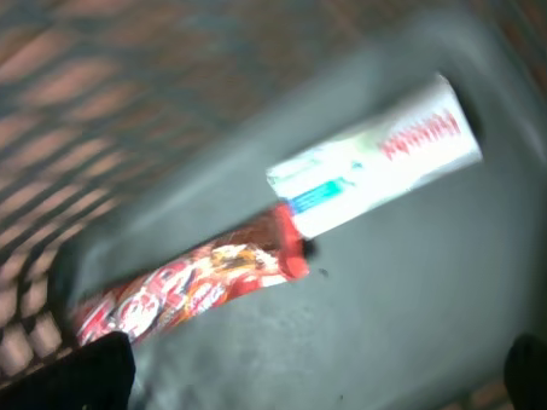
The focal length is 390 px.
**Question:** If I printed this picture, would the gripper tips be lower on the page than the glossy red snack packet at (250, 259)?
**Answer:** yes

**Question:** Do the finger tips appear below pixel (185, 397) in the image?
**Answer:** no

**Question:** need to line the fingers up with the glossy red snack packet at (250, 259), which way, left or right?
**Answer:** left

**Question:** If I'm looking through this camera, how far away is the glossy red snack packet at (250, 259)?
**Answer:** roughly 10.3 inches

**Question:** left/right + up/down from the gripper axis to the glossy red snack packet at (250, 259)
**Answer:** left: 1.7 inches, down: 2.7 inches

